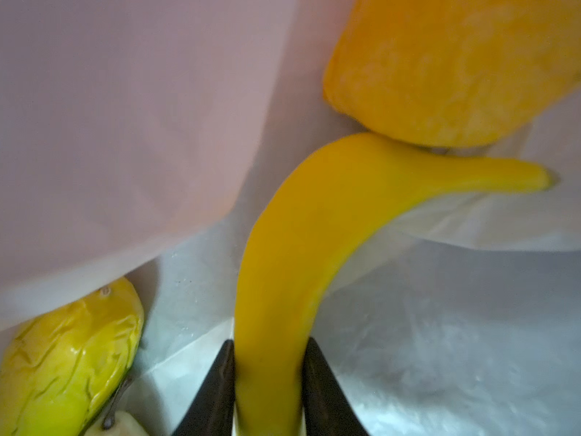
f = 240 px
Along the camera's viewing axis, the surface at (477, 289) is 9 centimeters out.
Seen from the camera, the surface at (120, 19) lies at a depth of 12 centimeters.
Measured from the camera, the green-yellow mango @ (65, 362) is 10 centimeters away.
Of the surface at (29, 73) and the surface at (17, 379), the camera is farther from the surface at (29, 73).
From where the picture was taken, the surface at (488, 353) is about 9 centimeters away.
